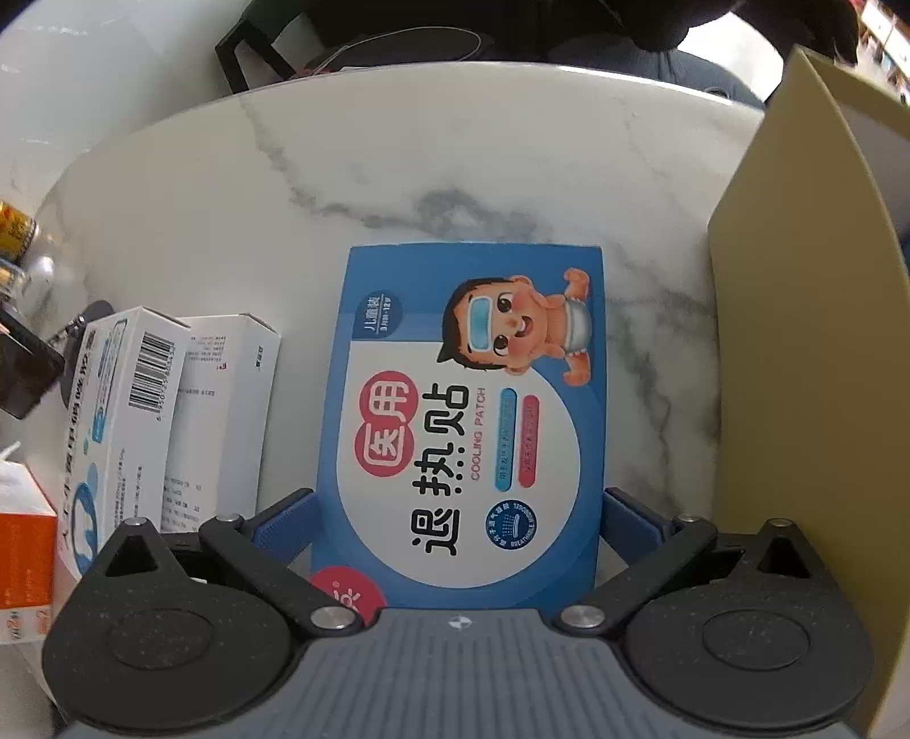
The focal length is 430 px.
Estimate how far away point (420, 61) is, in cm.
62.7
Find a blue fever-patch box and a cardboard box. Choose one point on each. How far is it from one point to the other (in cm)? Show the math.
Blue fever-patch box: pixel (459, 486), depth ≈ 14.5 cm
Cardboard box: pixel (232, 352), depth ≈ 16.3 cm
Gap in the image plane ≈ 10.9 cm
Depth gap = 16.3 − 14.5 = 1.8 cm
Distance = √(gap in the image plane² + depth gap²) = √(10.9² + 1.8²) = 11.0 cm
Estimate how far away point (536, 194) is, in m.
0.191
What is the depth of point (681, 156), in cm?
18.4
